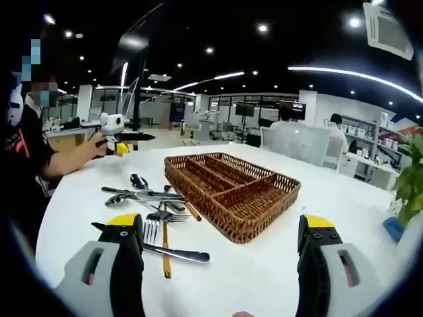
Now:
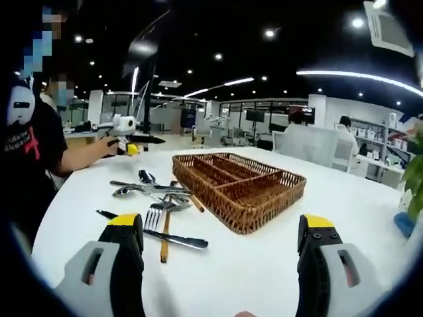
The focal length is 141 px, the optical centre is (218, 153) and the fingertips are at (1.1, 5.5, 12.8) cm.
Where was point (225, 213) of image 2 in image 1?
[224, 223]
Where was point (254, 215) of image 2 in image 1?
[253, 226]
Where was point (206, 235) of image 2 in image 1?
[206, 247]
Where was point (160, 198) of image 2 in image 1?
[155, 207]
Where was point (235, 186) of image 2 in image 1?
[231, 193]
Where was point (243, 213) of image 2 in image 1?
[243, 225]
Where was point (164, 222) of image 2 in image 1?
[162, 235]
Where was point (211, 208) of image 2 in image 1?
[208, 216]
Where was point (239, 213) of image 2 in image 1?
[239, 225]
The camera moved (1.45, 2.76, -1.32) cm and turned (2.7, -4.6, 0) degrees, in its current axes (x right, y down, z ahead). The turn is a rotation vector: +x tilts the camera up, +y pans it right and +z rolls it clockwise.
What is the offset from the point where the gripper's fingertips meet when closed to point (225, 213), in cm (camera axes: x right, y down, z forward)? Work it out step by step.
Same point in image 1: (224, 223)
Lens distortion: too large to triangulate
Depth by eye ≈ 22.1 cm
Right of the camera ≈ 1.1 cm
Down from the camera ≈ 10.1 cm
From the fingertips = (right, down, depth) - fingertips = (1.1, 10.1, 22.1) - (1.1, 5.5, 12.8) = (0.0, 4.6, 9.3) cm
Between the fingers? no
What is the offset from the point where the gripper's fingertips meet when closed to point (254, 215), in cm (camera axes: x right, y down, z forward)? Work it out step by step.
Same point in image 1: (253, 226)
Lens distortion: too large to triangulate
Depth by eye ≈ 19.4 cm
Right of the camera ≈ 5.4 cm
Down from the camera ≈ 9.5 cm
From the fingertips = (right, down, depth) - fingertips = (5.4, 9.5, 19.4) - (1.1, 5.5, 12.8) = (4.3, 4.0, 6.6) cm
Between the fingers? no
